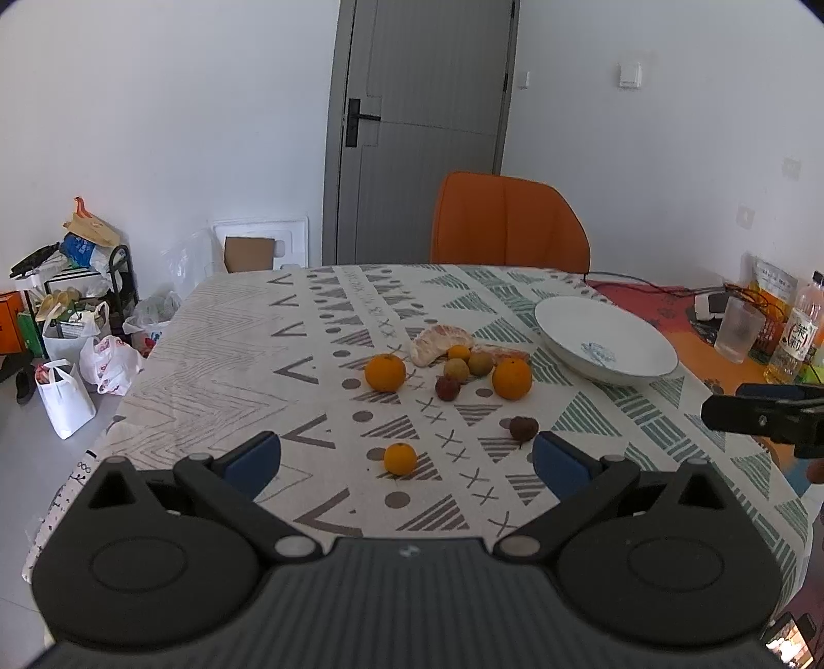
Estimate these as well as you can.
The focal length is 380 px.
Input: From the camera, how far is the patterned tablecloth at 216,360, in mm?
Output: 372 mm
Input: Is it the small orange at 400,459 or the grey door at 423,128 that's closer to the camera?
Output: the small orange
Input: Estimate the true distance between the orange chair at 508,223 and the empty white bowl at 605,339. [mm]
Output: 579 mm
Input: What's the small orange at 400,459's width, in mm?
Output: 26 mm
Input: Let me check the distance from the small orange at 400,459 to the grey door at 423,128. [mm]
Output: 1737 mm
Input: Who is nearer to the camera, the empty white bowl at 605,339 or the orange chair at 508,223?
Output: the empty white bowl
